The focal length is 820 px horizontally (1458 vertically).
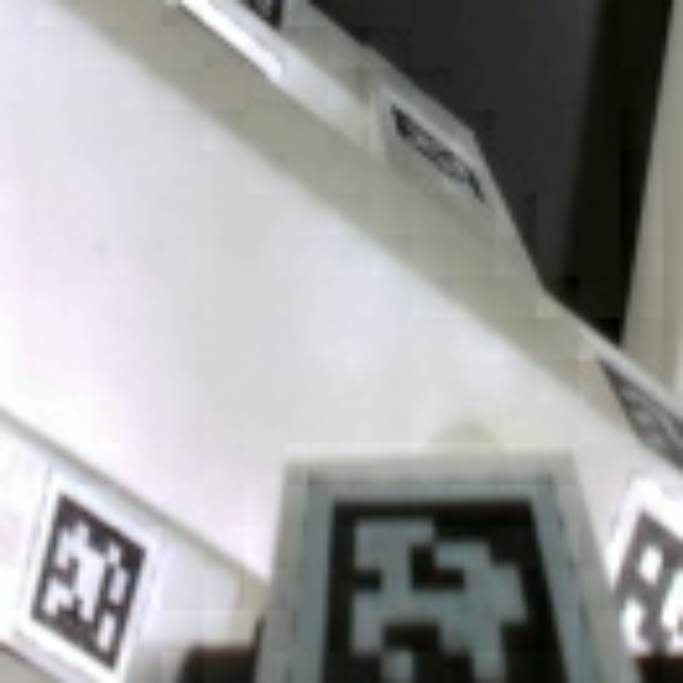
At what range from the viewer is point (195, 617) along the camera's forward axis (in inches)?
7.78

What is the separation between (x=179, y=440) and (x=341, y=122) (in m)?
0.071

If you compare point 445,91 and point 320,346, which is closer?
point 320,346

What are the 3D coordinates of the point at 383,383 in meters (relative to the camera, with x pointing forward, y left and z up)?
(0.105, -0.005, -0.003)

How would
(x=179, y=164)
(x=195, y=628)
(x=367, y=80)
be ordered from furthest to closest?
(x=195, y=628) → (x=367, y=80) → (x=179, y=164)

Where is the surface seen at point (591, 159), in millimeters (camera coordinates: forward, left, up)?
(203, -63, 26)

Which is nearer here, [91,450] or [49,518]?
[91,450]

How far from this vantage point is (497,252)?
13.3 cm

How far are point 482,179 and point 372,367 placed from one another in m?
0.077

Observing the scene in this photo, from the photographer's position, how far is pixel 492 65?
197 mm

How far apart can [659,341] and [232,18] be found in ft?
0.352

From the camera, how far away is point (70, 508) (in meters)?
0.189

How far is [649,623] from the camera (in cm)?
11.5

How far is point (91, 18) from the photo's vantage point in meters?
0.098

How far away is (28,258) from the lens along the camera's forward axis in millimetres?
100

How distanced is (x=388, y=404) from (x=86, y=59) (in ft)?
0.142

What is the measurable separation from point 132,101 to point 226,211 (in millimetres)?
13

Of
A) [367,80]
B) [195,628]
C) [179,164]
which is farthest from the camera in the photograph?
[195,628]

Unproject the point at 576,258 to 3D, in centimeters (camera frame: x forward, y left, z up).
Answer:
(20.7, -6.0, 1.2)

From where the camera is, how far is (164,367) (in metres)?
0.103

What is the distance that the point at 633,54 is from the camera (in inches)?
7.80

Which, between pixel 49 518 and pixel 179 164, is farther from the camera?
pixel 49 518

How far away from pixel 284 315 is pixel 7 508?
0.110 m
